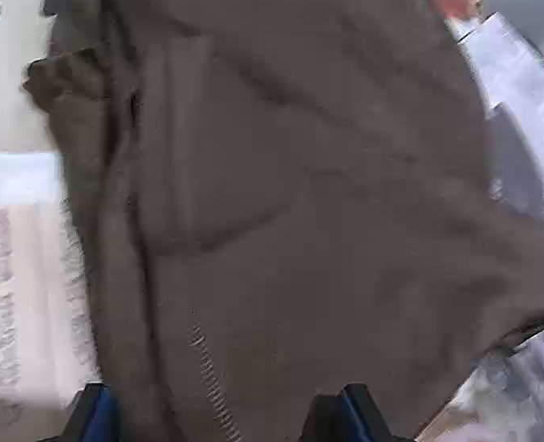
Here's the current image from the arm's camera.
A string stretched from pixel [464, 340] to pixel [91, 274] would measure 124 mm.
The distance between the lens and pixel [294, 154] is 177 mm.
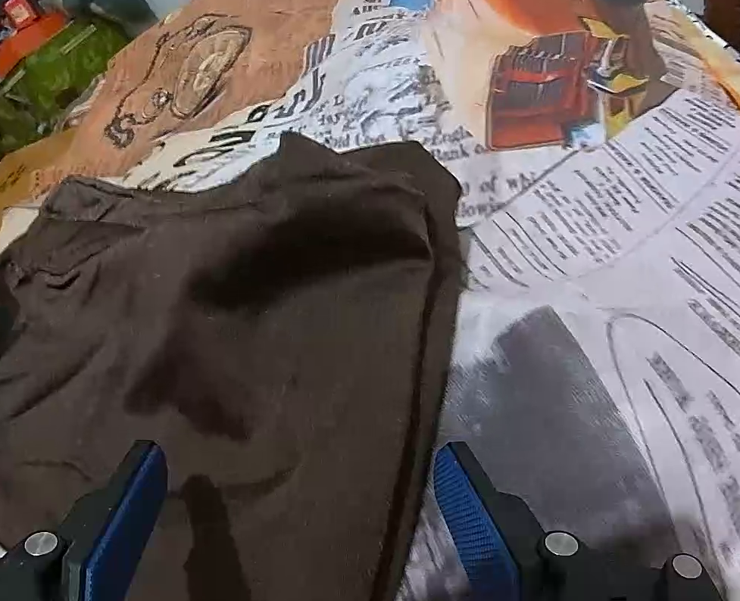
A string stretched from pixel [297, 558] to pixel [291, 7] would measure 561 mm.
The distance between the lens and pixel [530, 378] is 117 mm.
